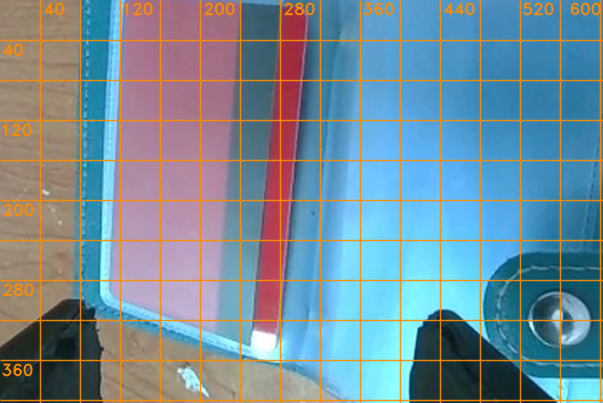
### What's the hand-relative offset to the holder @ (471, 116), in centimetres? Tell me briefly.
Travel 4.1 cm right, 1.3 cm up and 4.3 cm forward.

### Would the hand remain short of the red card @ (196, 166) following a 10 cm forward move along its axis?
No

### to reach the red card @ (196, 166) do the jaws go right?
No

